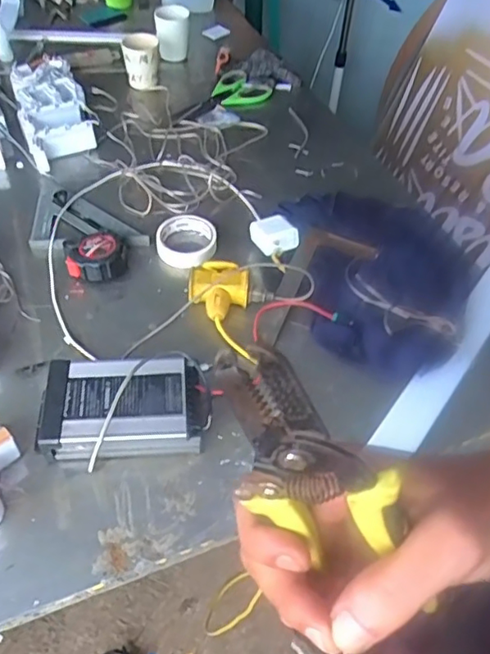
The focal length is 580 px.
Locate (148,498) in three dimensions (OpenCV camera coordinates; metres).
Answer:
(-0.107, 0.191, 0.642)

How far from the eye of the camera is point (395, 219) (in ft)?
3.067

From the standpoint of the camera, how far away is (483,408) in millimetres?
869

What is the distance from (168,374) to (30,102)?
28.92 inches

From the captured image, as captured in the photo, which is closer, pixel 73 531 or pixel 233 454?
pixel 73 531

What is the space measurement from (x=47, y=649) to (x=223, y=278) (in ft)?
2.995

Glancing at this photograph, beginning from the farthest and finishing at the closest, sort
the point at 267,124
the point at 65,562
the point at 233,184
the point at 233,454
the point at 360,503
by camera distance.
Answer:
the point at 267,124
the point at 233,184
the point at 233,454
the point at 65,562
the point at 360,503

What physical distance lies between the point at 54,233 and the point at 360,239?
1.564 ft

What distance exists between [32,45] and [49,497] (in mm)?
1202

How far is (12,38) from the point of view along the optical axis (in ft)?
4.705

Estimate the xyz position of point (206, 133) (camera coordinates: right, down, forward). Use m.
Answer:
(-0.075, -0.379, 1.135)

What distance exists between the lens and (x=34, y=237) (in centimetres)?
90.5

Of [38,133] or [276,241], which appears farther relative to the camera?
[38,133]

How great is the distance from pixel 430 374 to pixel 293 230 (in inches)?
11.42

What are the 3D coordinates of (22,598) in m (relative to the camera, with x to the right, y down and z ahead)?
(-0.219, 0.267, 0.562)

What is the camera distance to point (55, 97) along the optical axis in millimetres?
1138

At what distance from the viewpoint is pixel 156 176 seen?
1.016 metres

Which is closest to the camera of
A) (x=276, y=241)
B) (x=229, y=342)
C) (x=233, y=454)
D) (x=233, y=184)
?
(x=233, y=454)

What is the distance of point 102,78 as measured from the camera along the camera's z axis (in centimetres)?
130.9

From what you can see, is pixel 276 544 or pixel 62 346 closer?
pixel 276 544

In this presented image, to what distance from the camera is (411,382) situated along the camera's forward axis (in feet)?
2.409

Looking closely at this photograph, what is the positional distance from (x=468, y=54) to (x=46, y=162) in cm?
118.9

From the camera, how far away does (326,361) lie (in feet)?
2.463
